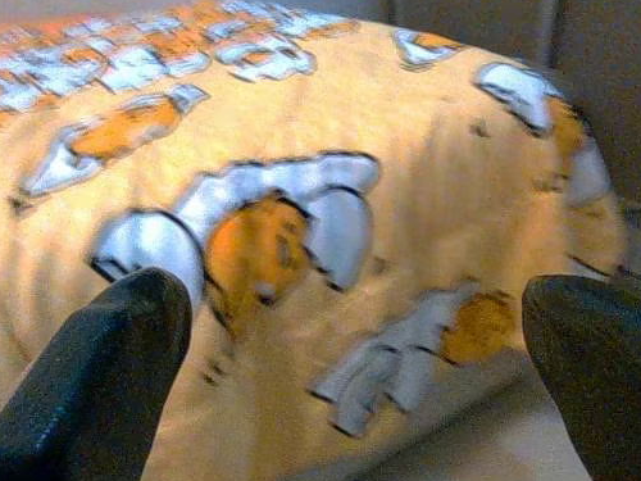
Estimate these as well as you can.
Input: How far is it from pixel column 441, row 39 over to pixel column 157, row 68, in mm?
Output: about 434 millimeters
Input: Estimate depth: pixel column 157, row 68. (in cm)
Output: about 79.9 centimeters
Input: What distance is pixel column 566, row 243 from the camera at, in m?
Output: about 0.687 meters
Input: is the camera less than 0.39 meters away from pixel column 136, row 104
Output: nope
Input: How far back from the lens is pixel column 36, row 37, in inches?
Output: about 48.7 inches
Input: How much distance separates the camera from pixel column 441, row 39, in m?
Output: about 0.779 meters
